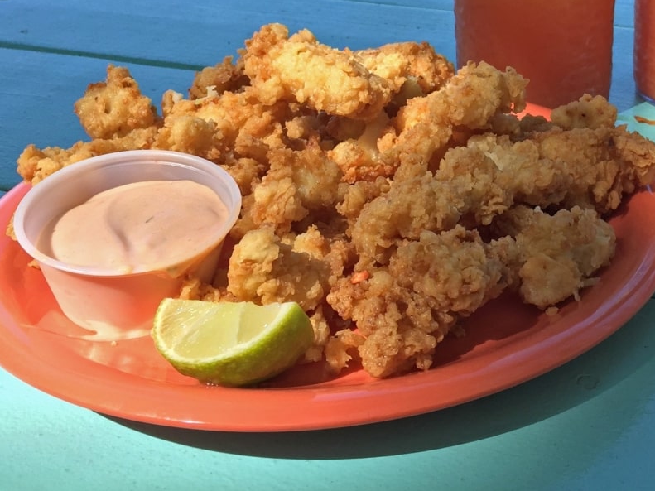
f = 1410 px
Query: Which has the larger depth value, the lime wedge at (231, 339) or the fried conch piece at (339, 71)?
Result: the fried conch piece
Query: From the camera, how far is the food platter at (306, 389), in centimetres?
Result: ~40.9 cm
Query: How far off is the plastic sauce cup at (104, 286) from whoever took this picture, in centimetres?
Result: ~45.1 cm
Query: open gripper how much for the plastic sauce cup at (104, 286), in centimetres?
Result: ~6.8 cm
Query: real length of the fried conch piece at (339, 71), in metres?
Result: ~0.077 m
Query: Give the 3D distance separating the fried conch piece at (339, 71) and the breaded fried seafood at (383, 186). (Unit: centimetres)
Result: ~4.5 cm
